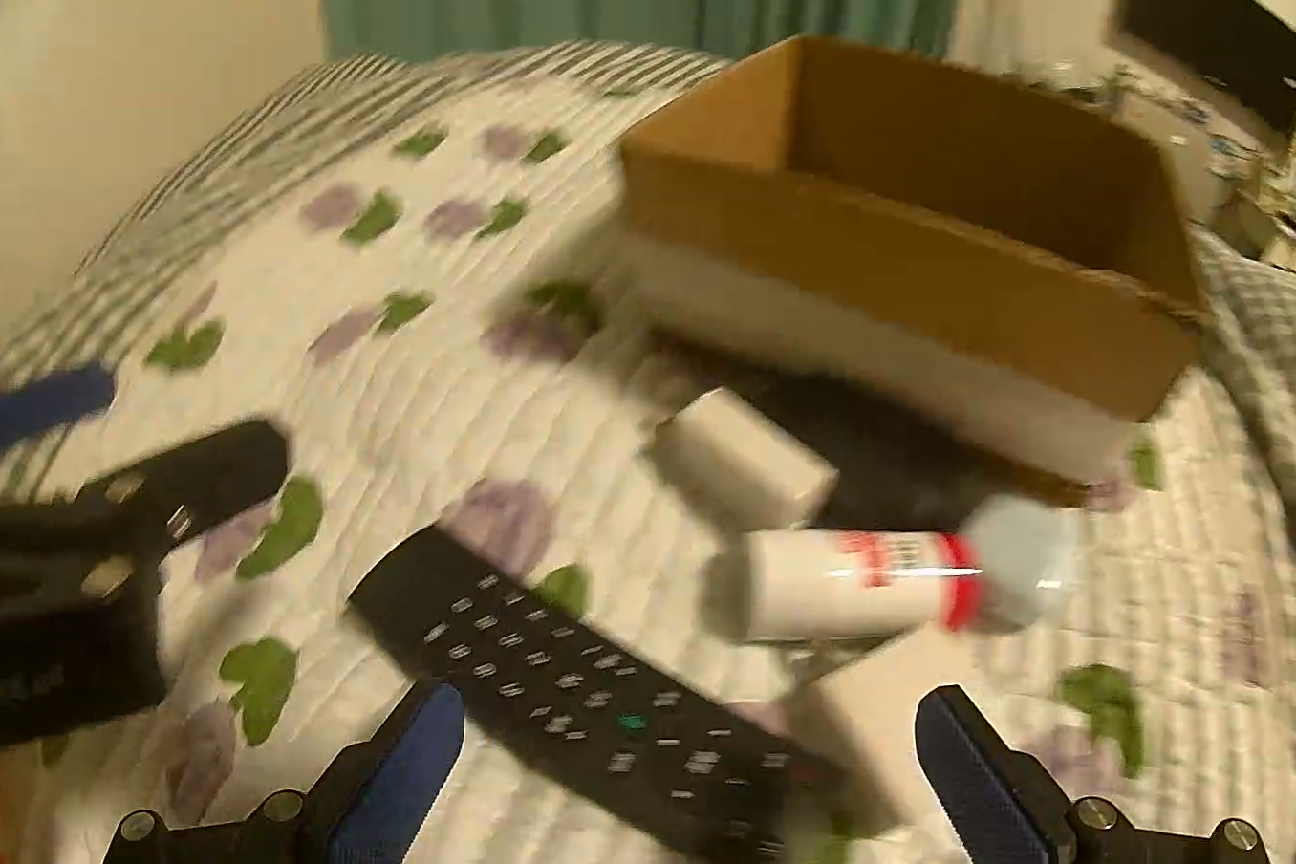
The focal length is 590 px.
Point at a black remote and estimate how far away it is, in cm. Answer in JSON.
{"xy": [597, 701], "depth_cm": 14.6}
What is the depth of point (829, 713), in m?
0.158
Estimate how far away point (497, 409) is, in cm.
21.5
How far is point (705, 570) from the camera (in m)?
0.196
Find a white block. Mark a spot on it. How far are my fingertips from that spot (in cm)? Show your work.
Where the fingertips would meet: pixel (696, 682), depth: about 12.9 cm
White block: pixel (740, 460), depth: about 19.3 cm
Ahead = object depth - fingertip depth = 19.3 - 12.9 = 6.4 cm
Right of the fingertips: about 1.5 cm
Down from the fingertips: about -5.6 cm
Total distance = sqrt(ahead^2 + right^2 + down^2) = sqrt(6.4^2 + 1.5^2 + (-5.6)^2) = 8.6 cm
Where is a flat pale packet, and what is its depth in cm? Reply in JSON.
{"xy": [873, 710], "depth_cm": 15.4}
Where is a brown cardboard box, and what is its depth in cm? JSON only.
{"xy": [894, 259], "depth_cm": 16.1}
